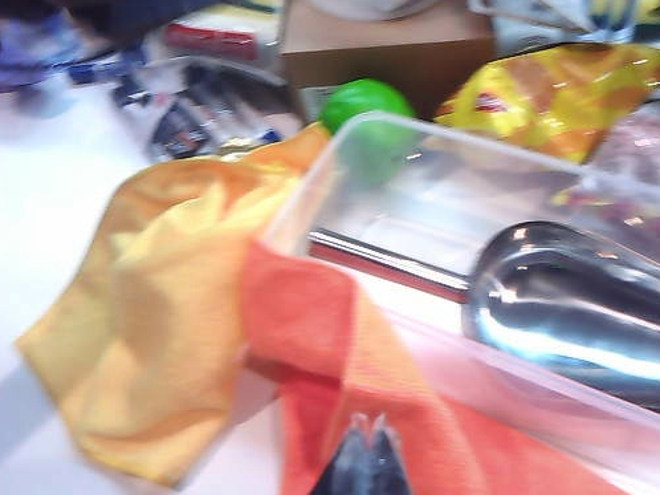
* **fingers to the box at (428, 52) forward along the tool axis (millimeters):** 415
* **hand-frame displacement to the orange cloth at (558, 493) (millimeters; use signs: + is right and up and forward):** [83, -229, 143]
* **the box at (428, 52) lateral offset from the gripper axis (millimeters; positive means right):** 7
* **end effector tip to the scoop distance (millimeters):** 305
